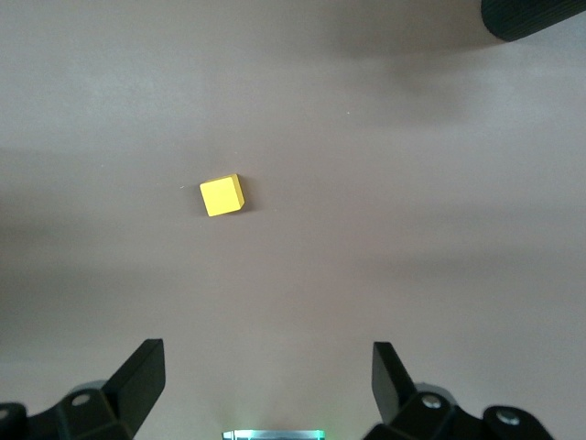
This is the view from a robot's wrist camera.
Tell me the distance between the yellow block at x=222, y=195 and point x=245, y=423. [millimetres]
around 450 mm

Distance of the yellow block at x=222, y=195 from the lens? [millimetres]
around 514 mm

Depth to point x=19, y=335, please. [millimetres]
around 635 mm

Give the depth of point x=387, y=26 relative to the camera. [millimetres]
around 501 mm

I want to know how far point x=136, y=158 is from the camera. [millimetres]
around 554 mm

